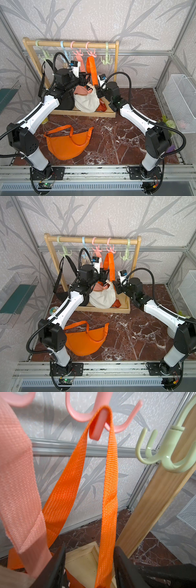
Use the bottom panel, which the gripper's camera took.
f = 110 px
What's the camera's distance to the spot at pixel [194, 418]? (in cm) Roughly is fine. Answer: about 16 cm
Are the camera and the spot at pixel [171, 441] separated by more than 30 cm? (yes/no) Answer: no
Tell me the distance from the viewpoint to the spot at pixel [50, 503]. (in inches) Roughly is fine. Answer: about 5 in
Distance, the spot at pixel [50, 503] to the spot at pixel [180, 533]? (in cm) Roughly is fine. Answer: about 77 cm
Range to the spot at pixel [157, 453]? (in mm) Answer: about 152 mm
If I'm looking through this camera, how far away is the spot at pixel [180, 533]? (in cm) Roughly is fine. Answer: about 66 cm
